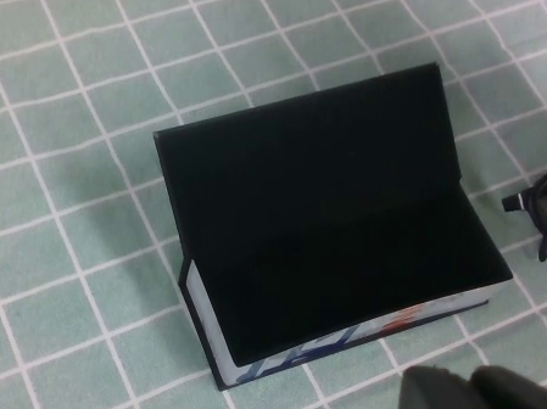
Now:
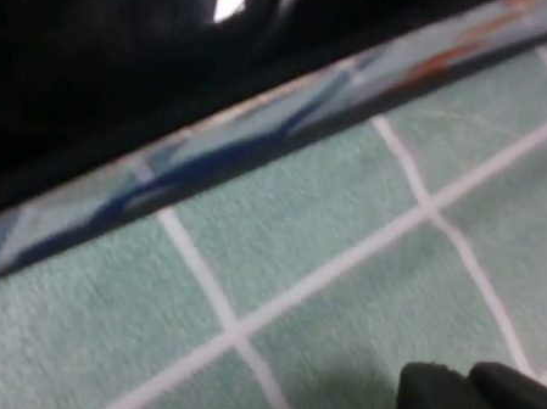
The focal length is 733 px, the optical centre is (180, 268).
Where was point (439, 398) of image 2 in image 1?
on the gripper
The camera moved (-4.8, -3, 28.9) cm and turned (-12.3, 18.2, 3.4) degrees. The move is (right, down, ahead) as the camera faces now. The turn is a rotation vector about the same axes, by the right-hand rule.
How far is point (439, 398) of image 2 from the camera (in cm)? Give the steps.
Match in image 1: it moves with the camera, so can't triangulate
Estimated depth ~ 9.9 cm
